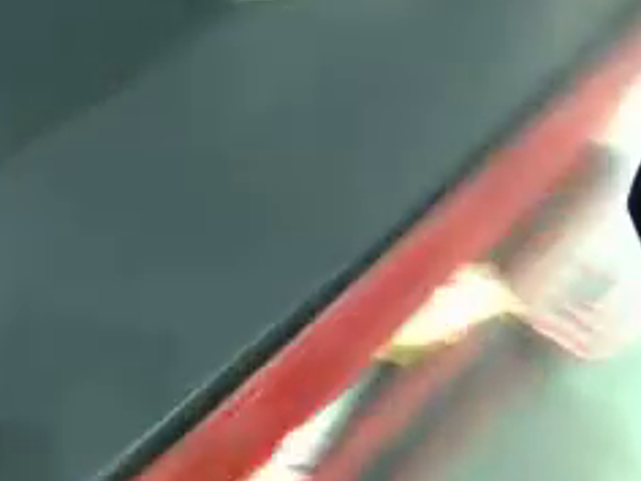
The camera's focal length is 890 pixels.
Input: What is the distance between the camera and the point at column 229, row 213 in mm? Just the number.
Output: 387
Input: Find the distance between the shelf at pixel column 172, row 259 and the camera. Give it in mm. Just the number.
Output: 370
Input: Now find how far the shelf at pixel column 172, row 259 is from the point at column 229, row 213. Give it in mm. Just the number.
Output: 34
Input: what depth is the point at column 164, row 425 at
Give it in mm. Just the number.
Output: 329
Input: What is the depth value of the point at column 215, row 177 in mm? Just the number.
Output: 396
